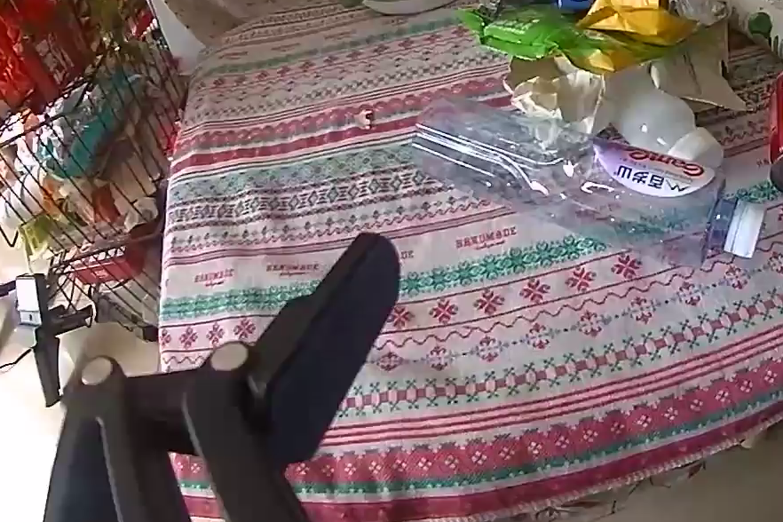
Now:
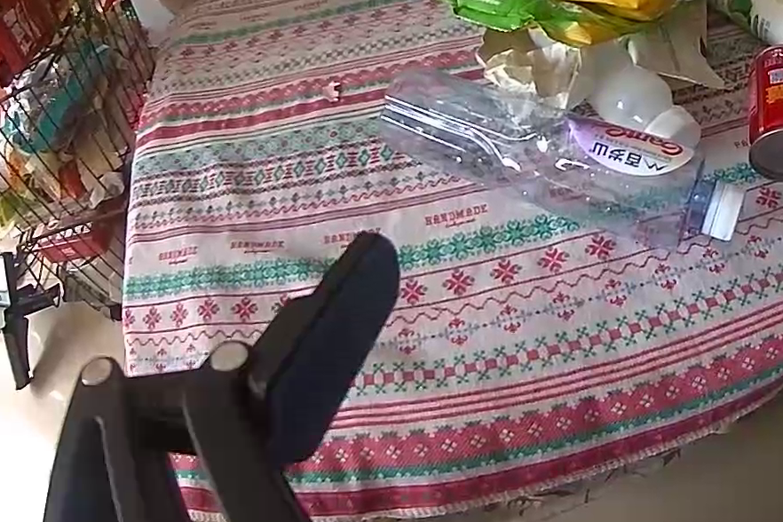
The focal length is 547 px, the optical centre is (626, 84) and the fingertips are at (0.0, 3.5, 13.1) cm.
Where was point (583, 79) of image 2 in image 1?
[607, 104]
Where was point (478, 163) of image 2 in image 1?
[506, 187]
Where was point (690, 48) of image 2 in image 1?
[711, 71]
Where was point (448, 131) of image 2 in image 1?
[477, 157]
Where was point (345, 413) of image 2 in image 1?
[378, 427]
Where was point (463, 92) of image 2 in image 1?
[492, 119]
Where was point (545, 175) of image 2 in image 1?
[571, 197]
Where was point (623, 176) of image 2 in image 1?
[647, 197]
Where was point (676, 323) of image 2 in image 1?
[699, 338]
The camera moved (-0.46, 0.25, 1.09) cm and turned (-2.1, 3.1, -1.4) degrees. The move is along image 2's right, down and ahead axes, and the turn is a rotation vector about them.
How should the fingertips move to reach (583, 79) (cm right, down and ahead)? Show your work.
In image 1: (607, 104)
Lens distortion: small
Corrected for the turn = (607, 104) rotated by (2.1, -3.1, 1.4) degrees = (577, 83)
Disparity in x = 577 − 583 = -6 px, too small to triangulate
Depth by eye ≈ 35.3 cm
Right of the camera = (x − centre x) × depth ÷ focal length = (583 − 626) × 35.3 ÷ 547 = -2.8 cm
Down from the camera = (y − centre y) × depth ÷ focal length = (79 − 84) × 35.3 ÷ 547 = -0.3 cm
Offset = (right, down, depth) − fingertips = (-2.8, -0.3, 35.3) − (0.0, 3.5, 13.1) = (-2.8, -3.8, 22.2) cm
Between the fingers? no
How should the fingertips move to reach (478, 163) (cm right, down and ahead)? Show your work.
In image 1: (506, 187)
Lens distortion: small
Corrected for the turn = (506, 187) rotated by (2.1, -3.1, 1.4) degrees = (473, 164)
Disparity in x = 473 − 478 = -5 px, too small to triangulate
Depth by eye ≈ 31.5 cm
Right of the camera ≈ -8.8 cm
Down from the camera ≈ 4.7 cm
Offset = (right, down, depth) − fingertips = (-8.8, 4.7, 31.5) − (0.0, 3.5, 13.1) = (-8.8, 1.2, 18.4) cm
Between the fingers? no
